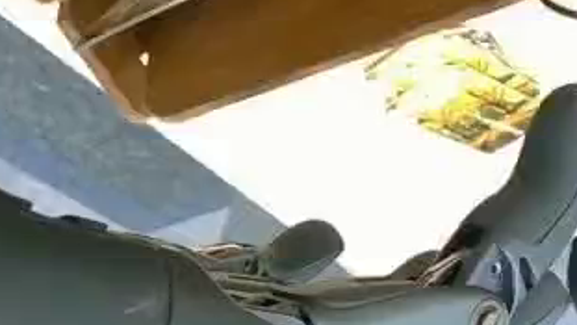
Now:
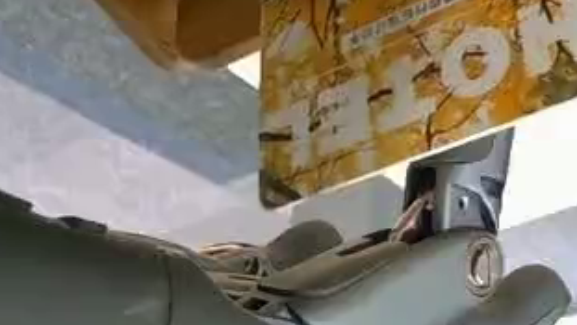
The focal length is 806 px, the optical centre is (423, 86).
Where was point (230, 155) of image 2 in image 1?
[152, 205]
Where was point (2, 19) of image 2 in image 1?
out of view
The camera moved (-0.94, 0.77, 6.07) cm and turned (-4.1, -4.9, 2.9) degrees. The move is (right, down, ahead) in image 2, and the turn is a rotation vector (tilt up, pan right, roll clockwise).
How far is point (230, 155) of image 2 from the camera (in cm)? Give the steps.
Match in image 1: (152, 205)
Lens distortion: small
Corrected for the turn = (152, 205) rotated by (4.1, 4.9, -2.9) degrees = (233, 156)
Shift in x = 233 − 230 = 3 px, too small to triangulate
Depth ≈ 196.6 cm
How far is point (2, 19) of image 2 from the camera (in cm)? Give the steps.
Match in image 1: out of view, so can't triangulate
Depth ≈ 147.1 cm
